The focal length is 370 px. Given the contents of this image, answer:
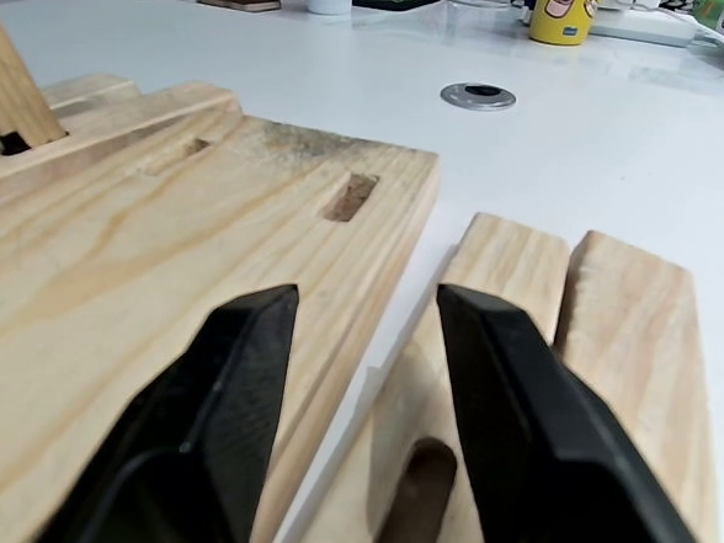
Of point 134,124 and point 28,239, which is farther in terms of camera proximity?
point 134,124

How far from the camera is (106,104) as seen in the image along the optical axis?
0.224m

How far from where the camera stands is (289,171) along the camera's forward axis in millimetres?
161

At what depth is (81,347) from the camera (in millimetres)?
92

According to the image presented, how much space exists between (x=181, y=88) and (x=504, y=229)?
212 mm

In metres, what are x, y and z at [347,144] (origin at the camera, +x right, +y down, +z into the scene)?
(-0.007, -0.061, 0.182)

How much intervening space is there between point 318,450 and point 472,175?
0.170 meters

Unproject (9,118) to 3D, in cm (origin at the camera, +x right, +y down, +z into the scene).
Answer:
(-15.4, -6.7, 16.1)

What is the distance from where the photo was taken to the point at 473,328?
0.252ft

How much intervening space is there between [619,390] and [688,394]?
1.8 cm

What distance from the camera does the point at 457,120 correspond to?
0.274 m

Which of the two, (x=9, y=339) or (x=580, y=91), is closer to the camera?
(x=9, y=339)

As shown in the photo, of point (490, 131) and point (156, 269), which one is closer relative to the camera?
point (156, 269)

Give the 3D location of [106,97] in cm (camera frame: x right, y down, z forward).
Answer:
(-15.8, -10.7, 23.2)

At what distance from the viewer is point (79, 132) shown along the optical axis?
0.598 feet

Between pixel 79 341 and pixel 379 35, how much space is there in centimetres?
51.1

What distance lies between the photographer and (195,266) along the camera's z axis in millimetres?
115

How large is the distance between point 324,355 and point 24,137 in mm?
180

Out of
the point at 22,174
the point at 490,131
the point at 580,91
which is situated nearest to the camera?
the point at 22,174

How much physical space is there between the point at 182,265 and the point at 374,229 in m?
0.064

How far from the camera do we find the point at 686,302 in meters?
0.118

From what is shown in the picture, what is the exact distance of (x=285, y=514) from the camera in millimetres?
84

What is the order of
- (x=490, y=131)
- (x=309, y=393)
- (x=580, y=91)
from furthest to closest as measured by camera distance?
(x=580, y=91) → (x=490, y=131) → (x=309, y=393)
